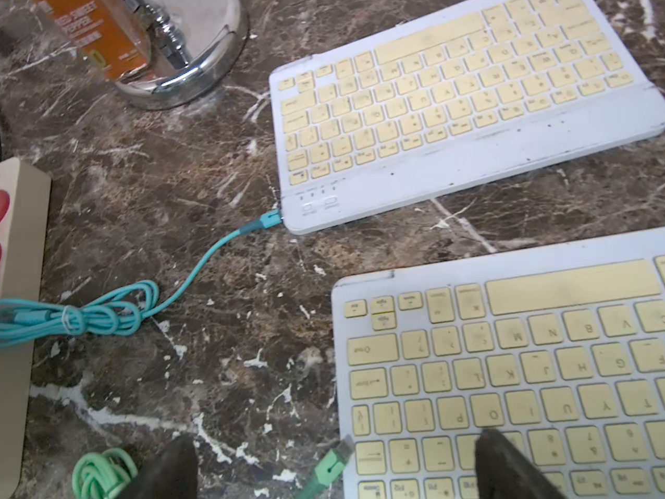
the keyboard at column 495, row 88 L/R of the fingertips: right
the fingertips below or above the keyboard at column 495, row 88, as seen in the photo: below
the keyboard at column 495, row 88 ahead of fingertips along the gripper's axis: 7.9 inches
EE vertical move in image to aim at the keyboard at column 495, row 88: up
